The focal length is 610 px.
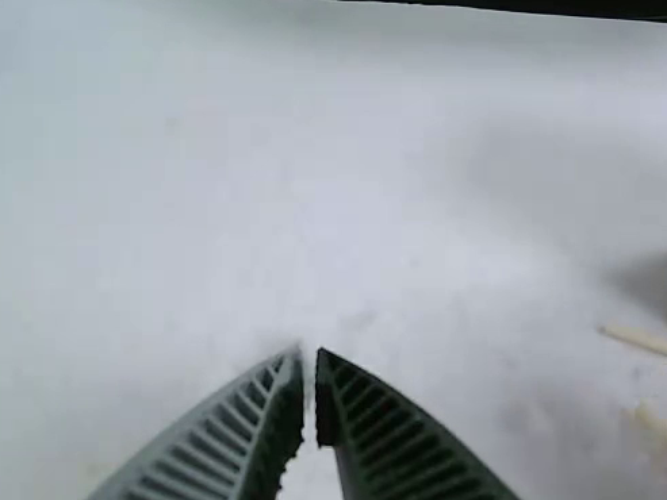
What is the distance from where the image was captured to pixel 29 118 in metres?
0.369

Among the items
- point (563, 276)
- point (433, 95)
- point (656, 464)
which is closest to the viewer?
point (656, 464)

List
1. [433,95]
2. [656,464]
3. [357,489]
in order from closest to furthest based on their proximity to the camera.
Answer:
[357,489], [656,464], [433,95]

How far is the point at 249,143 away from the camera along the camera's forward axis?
1.110 feet

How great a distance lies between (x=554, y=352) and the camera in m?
0.239

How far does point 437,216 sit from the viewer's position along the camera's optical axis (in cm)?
29.1

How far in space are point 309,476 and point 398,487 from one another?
0.132 metres

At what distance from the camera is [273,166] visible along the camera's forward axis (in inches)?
12.76

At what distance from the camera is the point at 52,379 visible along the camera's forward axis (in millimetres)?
250

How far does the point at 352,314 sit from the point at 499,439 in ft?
0.252

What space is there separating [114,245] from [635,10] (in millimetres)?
556

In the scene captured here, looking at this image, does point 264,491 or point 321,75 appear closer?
point 264,491

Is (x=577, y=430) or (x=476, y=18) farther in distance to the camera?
(x=476, y=18)

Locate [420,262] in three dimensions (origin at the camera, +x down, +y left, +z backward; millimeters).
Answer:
(6, -39, -274)

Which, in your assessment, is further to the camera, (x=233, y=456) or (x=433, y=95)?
(x=433, y=95)

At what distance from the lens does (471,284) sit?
10.39 inches

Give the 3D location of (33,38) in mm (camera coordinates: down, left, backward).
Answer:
(-148, 210, -431)

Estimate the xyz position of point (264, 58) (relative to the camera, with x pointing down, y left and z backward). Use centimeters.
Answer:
(-12.3, 4.4, -39.2)

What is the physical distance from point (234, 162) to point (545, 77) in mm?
187

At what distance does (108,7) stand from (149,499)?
17.50 inches

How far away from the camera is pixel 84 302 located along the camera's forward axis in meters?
0.274

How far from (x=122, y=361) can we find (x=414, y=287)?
12.6 centimetres

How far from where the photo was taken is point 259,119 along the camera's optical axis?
0.352m
